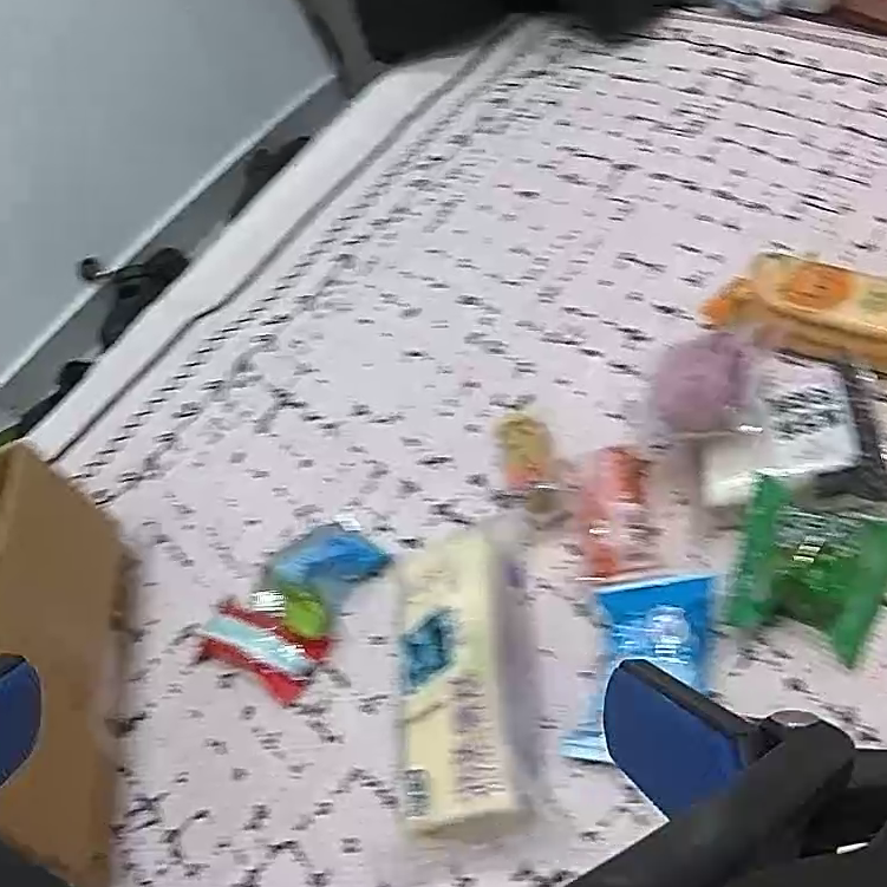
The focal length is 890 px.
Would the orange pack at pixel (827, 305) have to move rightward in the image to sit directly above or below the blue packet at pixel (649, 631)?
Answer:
no
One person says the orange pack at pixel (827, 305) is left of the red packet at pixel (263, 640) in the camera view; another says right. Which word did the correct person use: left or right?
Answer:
right
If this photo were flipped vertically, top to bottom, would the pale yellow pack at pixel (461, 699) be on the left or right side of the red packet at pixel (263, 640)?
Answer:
right
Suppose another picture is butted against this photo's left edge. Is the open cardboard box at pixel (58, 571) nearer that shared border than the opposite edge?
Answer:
yes
